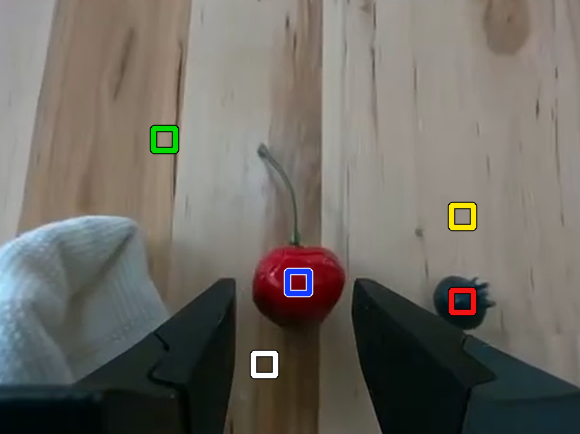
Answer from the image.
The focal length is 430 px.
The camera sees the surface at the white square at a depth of 11.8 cm.
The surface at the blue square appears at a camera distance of 11.0 cm.
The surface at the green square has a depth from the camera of 12.8 cm.
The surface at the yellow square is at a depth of 13.6 cm.
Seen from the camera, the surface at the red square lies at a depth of 12.0 cm.
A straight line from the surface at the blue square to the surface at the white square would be 2.7 cm long.
